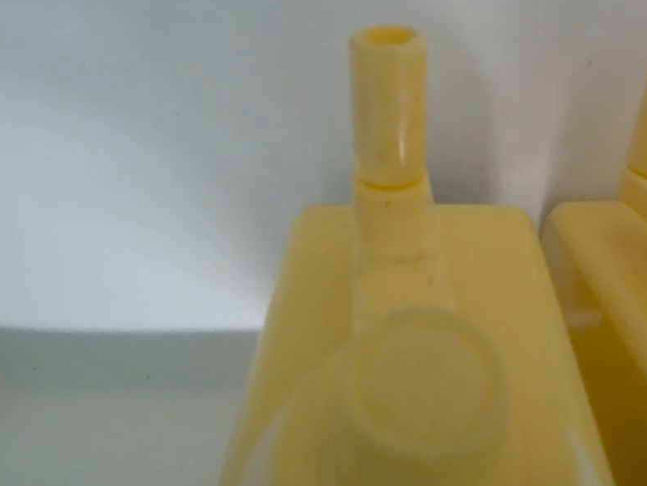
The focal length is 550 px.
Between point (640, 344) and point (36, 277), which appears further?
point (36, 277)

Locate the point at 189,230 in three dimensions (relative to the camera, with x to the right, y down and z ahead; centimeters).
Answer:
(-3.0, -0.3, 13.8)

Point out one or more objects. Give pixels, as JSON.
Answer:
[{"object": "held yellow sharpener", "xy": [410, 421]}]

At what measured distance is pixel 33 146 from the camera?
5.10 inches

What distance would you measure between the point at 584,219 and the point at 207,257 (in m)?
0.089

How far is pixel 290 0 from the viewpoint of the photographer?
4.34 inches

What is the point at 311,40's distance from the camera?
0.374 ft

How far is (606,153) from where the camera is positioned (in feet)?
0.400

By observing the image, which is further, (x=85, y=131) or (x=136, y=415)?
(x=136, y=415)

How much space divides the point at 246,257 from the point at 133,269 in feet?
0.089

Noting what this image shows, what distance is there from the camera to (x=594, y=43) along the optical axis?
110mm

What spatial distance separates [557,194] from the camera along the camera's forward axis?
128 mm

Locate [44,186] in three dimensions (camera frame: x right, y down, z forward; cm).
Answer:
(-6.0, -1.2, 13.5)

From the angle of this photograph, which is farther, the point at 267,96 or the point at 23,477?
the point at 23,477

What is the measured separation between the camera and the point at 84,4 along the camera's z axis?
0.373ft

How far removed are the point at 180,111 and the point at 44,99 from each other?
2.7 centimetres

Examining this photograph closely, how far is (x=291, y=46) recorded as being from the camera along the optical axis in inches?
4.52
